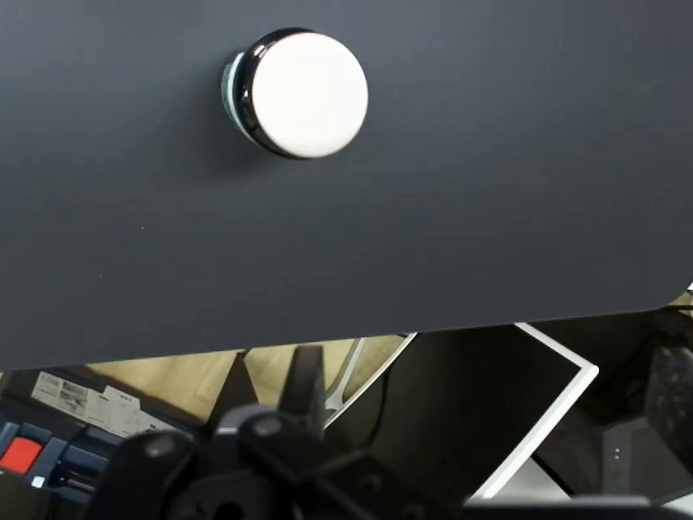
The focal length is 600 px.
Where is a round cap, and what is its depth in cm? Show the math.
Position in the image: (310, 81)
Opposite edges: (304, 32), (314, 158)
Size in pixels = √((314 - 304)² + (158 - 32)²) = 126 px
True size ≈ 5.5 cm
Depth = focal length × true size / size in pixels = 600 × 5.5 / 126 = 26.2 cm
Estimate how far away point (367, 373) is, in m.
1.352
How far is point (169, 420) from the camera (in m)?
1.157
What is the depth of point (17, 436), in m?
0.869
